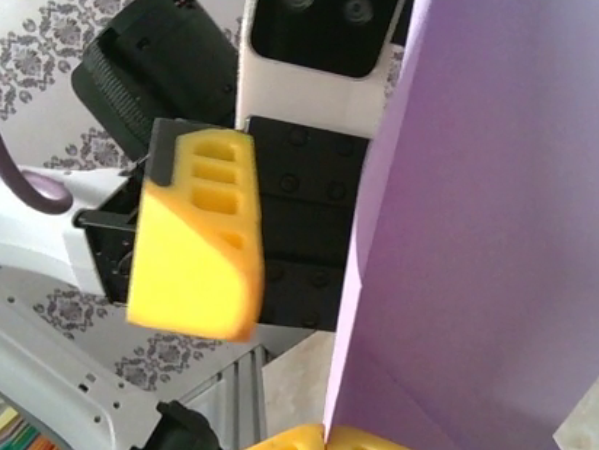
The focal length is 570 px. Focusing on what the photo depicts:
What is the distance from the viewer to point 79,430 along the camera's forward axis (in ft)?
1.453

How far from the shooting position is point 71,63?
2.252ft

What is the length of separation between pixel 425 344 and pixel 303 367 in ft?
2.030

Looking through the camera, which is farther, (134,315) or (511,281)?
(134,315)

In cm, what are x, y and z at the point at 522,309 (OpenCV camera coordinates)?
(4.1, 1.6, 10.3)

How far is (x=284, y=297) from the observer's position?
0.631ft

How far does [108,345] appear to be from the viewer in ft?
2.611

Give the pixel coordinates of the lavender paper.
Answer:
[553, 175]

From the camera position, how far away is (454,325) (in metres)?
0.105

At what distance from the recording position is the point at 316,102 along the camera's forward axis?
18.1 cm

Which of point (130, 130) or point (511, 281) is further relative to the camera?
point (130, 130)

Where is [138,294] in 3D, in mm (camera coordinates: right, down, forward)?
(-35, 15, 126)

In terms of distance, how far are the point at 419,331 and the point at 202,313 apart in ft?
0.141

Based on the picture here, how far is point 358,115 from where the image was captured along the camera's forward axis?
7.26 inches

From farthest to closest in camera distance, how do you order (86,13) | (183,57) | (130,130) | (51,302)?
(51,302), (86,13), (130,130), (183,57)

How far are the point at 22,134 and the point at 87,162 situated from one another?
8.1 cm

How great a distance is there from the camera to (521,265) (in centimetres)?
9.9

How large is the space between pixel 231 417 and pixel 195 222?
2.094 feet
